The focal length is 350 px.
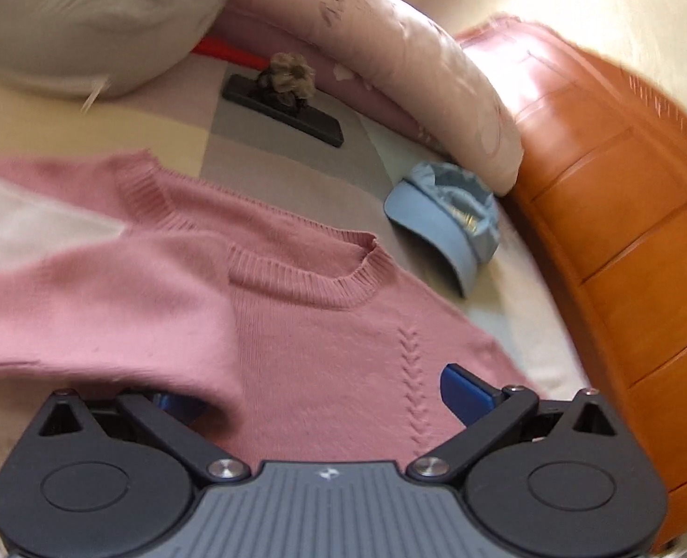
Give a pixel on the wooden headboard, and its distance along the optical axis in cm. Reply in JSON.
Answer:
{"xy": [613, 203], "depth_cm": 61.7}

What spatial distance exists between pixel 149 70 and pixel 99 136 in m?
0.089

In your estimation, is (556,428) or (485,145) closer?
(556,428)

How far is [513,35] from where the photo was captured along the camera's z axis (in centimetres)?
98.8

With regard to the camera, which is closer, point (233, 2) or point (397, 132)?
point (233, 2)

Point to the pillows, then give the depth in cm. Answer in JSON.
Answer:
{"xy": [403, 63], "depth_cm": 47.3}

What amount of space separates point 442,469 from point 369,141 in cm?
50.2

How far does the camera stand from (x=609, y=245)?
1.988ft

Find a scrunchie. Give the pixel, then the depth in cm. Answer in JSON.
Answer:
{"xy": [281, 105], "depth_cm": 37.2}

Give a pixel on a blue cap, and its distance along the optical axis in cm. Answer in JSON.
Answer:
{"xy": [449, 231], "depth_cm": 37.5}

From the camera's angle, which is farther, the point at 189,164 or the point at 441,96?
the point at 441,96

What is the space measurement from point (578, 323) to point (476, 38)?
46.79 inches

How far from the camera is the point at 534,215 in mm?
754

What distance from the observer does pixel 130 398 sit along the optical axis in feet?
0.269

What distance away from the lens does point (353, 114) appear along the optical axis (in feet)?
1.769

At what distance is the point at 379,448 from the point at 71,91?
354mm

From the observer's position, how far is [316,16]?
384mm

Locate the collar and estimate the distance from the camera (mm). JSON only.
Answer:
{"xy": [314, 277], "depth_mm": 237}

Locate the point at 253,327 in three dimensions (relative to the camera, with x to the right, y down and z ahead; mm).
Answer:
(-50, 27, 189)

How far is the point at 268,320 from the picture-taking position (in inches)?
7.80

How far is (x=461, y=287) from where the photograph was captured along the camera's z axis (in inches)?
15.46

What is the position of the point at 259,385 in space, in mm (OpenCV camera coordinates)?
(-43, 55, 171)
